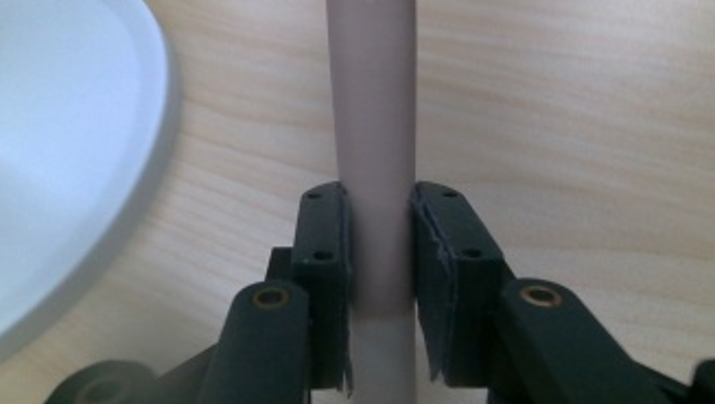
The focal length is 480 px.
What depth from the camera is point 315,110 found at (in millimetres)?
183

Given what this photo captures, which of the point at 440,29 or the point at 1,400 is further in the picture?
the point at 440,29

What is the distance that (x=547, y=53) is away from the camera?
18.4 centimetres

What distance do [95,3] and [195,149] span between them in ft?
0.309

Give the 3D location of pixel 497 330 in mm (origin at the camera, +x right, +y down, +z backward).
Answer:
(22, 20, -75)

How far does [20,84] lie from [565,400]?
225mm

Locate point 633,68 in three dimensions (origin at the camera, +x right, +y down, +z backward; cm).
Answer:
(10.1, -4.9, -17.7)

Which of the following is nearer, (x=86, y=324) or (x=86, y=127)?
(x=86, y=324)

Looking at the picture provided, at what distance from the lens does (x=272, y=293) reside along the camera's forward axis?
0.236ft

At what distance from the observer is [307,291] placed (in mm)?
75

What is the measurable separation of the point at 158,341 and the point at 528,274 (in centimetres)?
11.7

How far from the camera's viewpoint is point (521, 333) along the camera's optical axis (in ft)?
0.213

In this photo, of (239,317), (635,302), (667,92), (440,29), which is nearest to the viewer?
(239,317)

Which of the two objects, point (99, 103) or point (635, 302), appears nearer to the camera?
point (635, 302)

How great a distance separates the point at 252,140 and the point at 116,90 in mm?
59

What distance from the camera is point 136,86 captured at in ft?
0.599

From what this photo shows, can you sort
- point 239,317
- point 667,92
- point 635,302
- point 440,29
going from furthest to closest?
point 440,29
point 667,92
point 635,302
point 239,317

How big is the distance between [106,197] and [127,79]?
53 mm

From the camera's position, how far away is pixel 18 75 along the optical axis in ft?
0.631

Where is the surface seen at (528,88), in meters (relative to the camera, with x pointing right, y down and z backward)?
(0.063, -0.042, -0.178)

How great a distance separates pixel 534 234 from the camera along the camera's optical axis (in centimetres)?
15.2

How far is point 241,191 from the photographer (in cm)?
17.0

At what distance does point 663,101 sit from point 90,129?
0.685 ft
